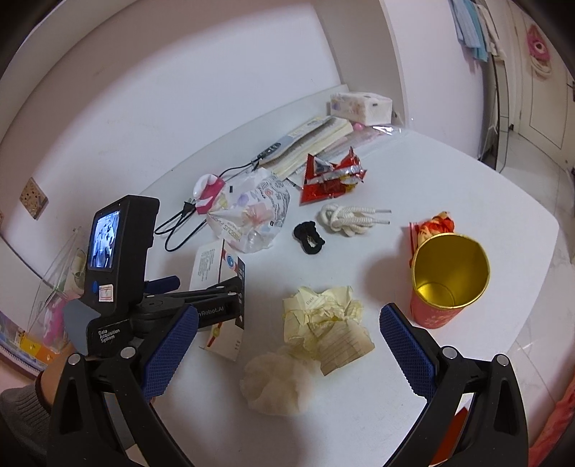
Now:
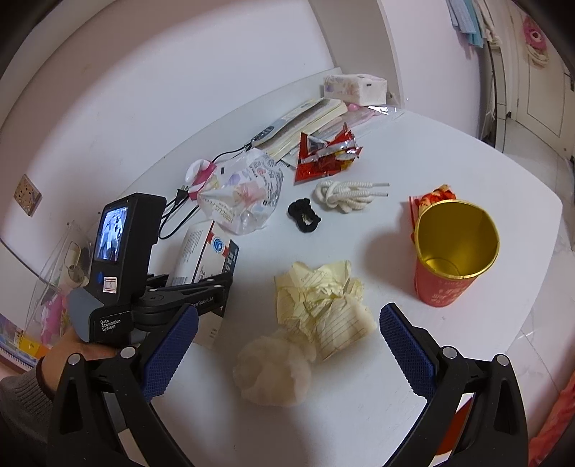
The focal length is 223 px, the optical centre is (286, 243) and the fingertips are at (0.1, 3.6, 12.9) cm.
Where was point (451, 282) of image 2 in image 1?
[442, 310]
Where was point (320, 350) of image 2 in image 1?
[321, 366]
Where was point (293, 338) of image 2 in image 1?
[297, 355]
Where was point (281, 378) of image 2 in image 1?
[285, 390]
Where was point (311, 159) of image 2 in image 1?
[316, 180]
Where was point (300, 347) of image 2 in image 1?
[304, 363]
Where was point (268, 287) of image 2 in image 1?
[276, 309]
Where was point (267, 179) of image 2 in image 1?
[275, 201]
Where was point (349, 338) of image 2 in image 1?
[348, 358]
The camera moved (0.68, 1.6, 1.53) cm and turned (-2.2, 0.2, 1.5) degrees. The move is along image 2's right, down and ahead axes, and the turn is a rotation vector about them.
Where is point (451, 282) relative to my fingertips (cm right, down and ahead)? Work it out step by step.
Match in image 1: (442, 310)
Lens distortion: too large to triangulate
Depth ≈ 11.7 cm
Right of the camera ≈ 11.1 cm
Down from the camera ≈ 2.6 cm
Offset = (right, down, depth) - fingertips = (11.1, 2.6, 11.7) - (0.1, 3.6, 12.9) = (11.0, -1.0, -1.2) cm
If I closed now, would that point be between the fingertips? no
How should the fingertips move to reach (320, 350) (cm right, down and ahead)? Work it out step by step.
Match in image 1: (321, 366)
Lens distortion: too large to triangulate
Depth ≈ 15.3 cm
Right of the camera ≈ 2.6 cm
Down from the camera ≈ 8.0 cm
Offset = (right, down, depth) - fingertips = (2.6, 8.0, 15.3) - (0.1, 3.6, 12.9) = (2.5, 4.4, 2.4) cm
If I closed now, would that point be between the fingertips? no
